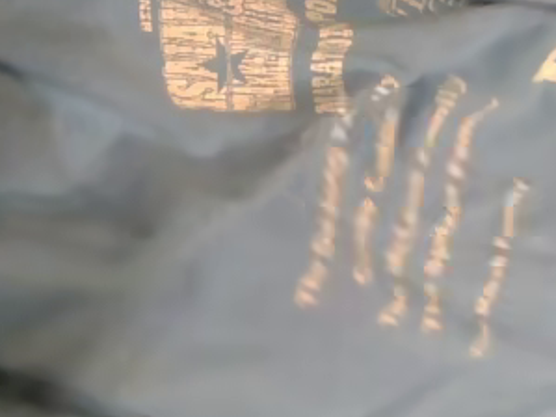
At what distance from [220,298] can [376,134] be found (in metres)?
0.09

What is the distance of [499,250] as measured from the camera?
0.28m

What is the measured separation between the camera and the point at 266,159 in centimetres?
23.8

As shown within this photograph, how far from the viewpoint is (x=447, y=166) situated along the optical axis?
0.872ft

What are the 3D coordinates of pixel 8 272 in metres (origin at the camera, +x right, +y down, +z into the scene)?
(-0.098, 0.023, 0.212)

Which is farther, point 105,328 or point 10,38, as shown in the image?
point 105,328

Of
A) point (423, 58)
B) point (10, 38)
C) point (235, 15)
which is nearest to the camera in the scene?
point (10, 38)

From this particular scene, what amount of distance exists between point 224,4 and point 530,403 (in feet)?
0.80

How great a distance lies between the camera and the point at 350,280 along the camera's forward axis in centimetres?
26.0

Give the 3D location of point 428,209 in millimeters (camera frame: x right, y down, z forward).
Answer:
(65, 1, 266)

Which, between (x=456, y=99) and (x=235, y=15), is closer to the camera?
(x=235, y=15)

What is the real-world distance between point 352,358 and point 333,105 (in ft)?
0.36

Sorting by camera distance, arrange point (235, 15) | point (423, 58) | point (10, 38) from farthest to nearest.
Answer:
point (423, 58) → point (235, 15) → point (10, 38)

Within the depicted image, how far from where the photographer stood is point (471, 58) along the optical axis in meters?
0.26

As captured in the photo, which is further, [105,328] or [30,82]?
[105,328]

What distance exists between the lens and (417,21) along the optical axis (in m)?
0.25

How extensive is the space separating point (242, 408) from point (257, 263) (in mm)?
64

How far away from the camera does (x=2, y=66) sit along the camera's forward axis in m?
0.20

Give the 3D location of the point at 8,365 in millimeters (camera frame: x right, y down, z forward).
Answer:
(-101, 59, 218)

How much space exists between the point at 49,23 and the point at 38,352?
119 millimetres

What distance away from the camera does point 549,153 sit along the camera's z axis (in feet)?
0.93

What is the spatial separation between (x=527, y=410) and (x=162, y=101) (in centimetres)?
23.7

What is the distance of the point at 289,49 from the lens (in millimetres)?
233
